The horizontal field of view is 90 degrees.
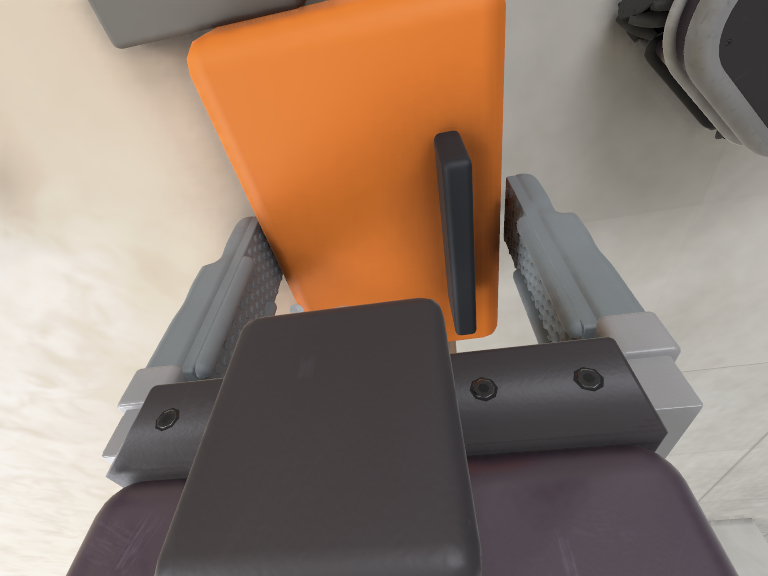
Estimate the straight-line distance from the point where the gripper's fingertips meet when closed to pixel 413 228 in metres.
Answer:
0.02

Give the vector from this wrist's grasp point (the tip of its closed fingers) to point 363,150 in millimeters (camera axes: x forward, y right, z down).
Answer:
(-37, -7, -18)

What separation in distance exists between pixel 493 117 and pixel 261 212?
0.08m

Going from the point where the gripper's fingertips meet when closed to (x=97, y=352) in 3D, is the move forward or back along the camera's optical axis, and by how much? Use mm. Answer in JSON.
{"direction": "forward", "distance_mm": 78}

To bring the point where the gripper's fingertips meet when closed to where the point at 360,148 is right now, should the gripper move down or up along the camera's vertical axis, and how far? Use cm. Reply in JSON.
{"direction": "up", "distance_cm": 1.8}

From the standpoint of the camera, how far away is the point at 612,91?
824 mm

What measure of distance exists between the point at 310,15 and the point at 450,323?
0.408 ft

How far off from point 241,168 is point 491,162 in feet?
0.27

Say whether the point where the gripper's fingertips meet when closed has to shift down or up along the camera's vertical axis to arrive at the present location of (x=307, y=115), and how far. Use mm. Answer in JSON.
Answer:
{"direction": "up", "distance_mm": 25}

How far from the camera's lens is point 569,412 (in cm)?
6.2

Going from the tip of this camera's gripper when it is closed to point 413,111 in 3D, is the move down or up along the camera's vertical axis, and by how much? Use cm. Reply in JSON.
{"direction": "up", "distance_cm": 2.6}

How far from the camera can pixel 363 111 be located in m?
0.11

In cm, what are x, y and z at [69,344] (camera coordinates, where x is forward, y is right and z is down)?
(22.9, -18.8, 3.4)

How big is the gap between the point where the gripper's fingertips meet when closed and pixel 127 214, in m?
0.12

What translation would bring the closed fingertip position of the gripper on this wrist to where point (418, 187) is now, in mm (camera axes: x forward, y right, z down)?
(-28, 11, -8)

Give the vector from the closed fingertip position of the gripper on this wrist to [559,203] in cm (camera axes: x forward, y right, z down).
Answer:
(85.0, 46.1, -19.7)

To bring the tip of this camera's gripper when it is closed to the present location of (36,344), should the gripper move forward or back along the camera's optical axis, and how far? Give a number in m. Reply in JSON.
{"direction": "forward", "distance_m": 0.072}

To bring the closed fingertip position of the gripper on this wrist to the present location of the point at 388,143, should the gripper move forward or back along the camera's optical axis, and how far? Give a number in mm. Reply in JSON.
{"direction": "back", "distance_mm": 38}

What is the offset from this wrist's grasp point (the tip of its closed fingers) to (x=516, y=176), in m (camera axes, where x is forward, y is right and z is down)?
(-0.017, 0.048, -0.015)

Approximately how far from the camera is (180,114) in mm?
142
